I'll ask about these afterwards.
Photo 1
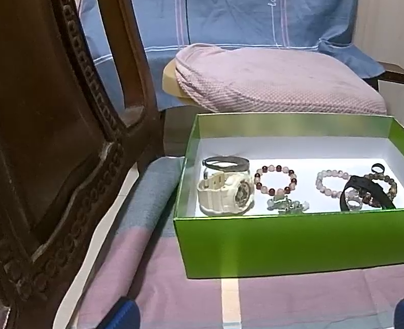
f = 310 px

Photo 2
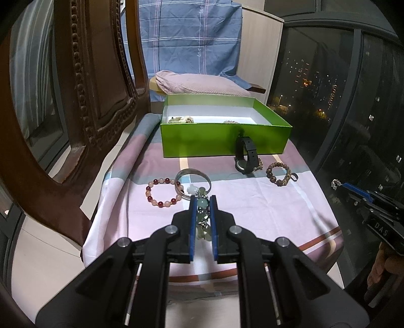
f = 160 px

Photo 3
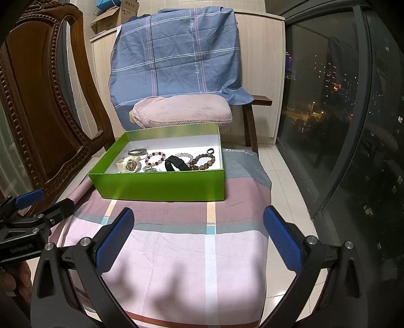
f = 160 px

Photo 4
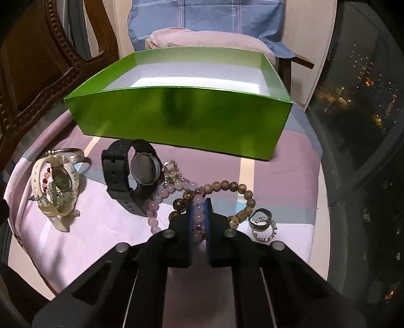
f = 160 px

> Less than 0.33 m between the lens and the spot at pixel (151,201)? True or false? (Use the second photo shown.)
true
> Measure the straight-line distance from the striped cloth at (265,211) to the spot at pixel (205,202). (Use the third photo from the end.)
roughly 0.139 m
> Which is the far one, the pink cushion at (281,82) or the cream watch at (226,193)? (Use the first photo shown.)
It would be the pink cushion.
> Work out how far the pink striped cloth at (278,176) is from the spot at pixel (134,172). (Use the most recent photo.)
They're about 0.140 m apart.
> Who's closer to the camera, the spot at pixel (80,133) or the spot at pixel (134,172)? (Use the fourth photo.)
The spot at pixel (134,172), by the look of it.
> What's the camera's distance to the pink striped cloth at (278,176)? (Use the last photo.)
0.145 m, roughly.
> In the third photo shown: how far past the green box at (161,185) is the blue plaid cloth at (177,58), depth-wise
My estimate is 0.617 m.
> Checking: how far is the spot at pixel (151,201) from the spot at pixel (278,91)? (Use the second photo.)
Around 1.328 m.
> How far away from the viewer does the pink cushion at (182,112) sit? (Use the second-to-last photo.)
Maybe 0.493 m.
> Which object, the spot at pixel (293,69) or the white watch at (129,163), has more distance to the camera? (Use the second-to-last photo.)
Farther: the spot at pixel (293,69)
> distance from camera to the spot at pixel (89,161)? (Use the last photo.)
That's 0.164 m.
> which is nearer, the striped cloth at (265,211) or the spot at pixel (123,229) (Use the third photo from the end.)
Going with the spot at pixel (123,229).
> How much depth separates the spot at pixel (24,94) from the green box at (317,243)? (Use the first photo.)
About 0.054 m.
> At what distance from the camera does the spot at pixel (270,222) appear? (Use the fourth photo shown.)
About 0.115 m.
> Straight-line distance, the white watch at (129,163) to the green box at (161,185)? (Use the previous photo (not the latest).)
Around 0.148 m, point to point.
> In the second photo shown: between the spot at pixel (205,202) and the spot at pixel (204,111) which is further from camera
The spot at pixel (204,111) is further.
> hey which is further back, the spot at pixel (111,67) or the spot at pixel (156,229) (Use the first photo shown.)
It would be the spot at pixel (111,67).
